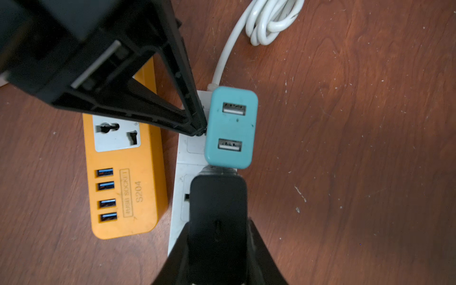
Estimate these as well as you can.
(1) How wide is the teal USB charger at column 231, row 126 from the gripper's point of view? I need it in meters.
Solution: 0.025 meters
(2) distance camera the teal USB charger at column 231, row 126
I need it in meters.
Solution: 0.085 meters
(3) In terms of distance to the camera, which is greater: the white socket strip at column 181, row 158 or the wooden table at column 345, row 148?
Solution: the wooden table
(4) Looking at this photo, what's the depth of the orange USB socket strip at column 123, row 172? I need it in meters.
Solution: 0.121 meters
